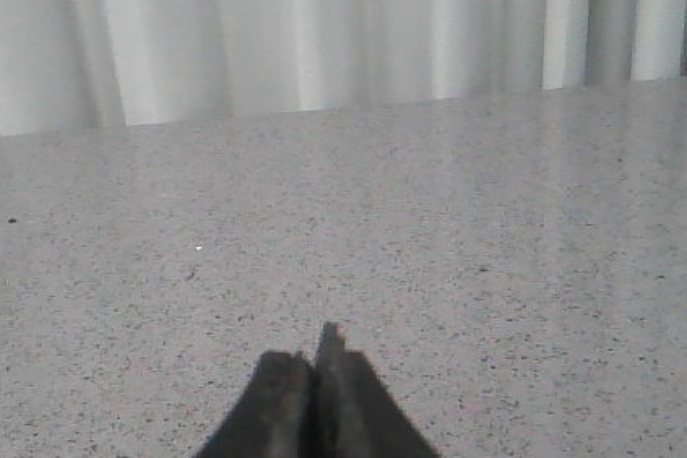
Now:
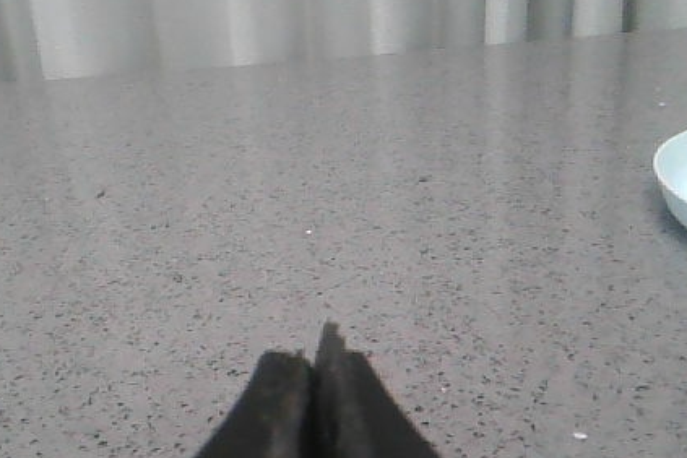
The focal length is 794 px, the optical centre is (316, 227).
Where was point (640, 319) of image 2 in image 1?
[679, 450]
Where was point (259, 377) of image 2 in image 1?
on the gripper
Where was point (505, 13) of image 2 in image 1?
[565, 55]
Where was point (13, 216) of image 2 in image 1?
[116, 301]
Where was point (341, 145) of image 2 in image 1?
[406, 220]
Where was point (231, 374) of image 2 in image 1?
out of view
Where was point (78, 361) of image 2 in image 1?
out of view
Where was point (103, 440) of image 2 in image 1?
out of view
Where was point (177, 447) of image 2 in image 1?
out of view
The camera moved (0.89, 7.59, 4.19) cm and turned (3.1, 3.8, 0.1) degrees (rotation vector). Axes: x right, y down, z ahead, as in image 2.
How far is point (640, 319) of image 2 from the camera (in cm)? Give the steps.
Same point in image 1: (679, 450)
Lens distortion: small
With the camera's turn undone = (679, 450) rotated by (-3.1, -3.8, -0.1) degrees = (623, 490)
Disparity in y = 490 - 319 = 171 px
Pixels from centre = 490 - 227 = 263 px
Depth = (focal length * move down - pixels from centre * move ahead) / disparity = (794 * 7.59 - 263 * 4.19) / 171 = (6026.46 - 1101.97) / 171 = 4924.49 / 171 = 28.8 cm
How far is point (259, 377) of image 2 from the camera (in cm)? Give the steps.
Same point in image 1: it moves with the camera, so can't triangulate
Estimated depth: about 11.0 cm
